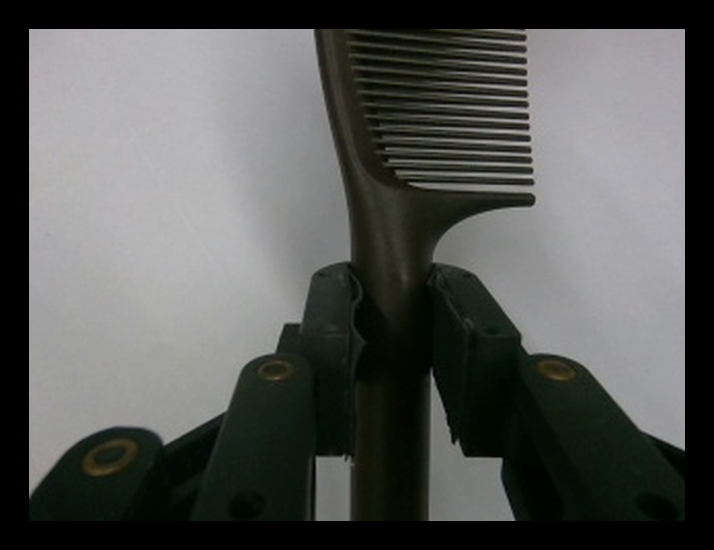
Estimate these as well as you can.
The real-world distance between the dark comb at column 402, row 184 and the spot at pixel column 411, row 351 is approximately 0.03m.
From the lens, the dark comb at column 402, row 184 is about 0.08m away.
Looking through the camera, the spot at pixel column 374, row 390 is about 0.08m away.
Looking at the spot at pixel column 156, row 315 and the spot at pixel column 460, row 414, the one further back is the spot at pixel column 156, row 315.
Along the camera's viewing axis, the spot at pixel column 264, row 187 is 0.15m out.
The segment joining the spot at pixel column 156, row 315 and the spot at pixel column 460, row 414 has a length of 0.11m.
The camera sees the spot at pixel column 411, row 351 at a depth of 0.08m.
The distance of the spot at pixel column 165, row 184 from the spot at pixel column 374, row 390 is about 0.11m.
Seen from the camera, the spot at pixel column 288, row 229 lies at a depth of 0.15m.
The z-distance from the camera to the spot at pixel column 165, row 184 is 0.15m.
